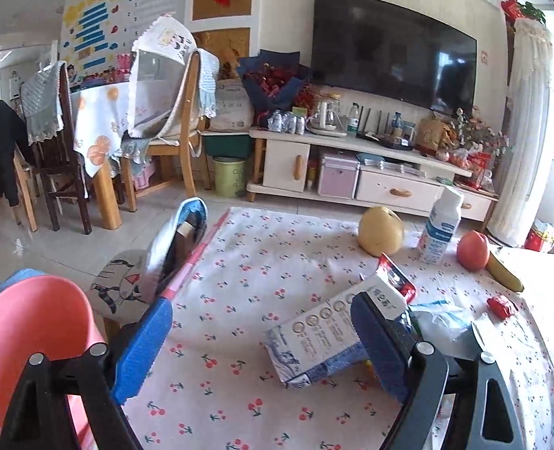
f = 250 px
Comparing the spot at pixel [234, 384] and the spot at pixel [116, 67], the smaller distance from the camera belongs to the spot at pixel [234, 384].
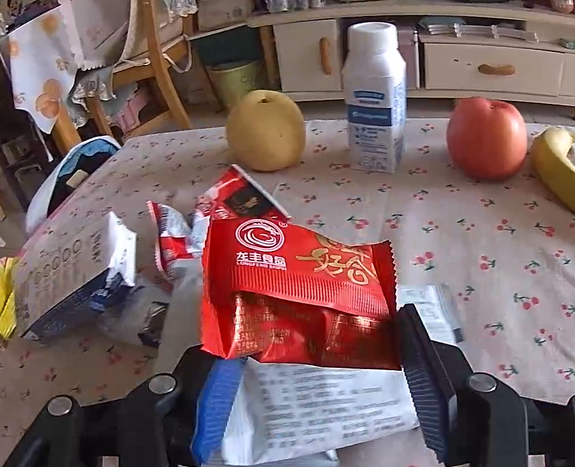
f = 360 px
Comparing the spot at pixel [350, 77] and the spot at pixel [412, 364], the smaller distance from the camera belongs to the spot at pixel [412, 364].
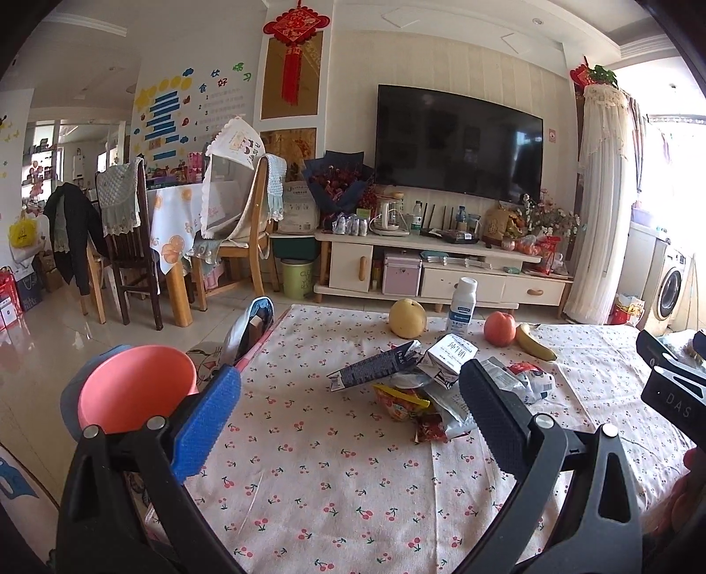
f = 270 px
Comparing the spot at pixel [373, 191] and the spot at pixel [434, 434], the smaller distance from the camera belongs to the spot at pixel [434, 434].
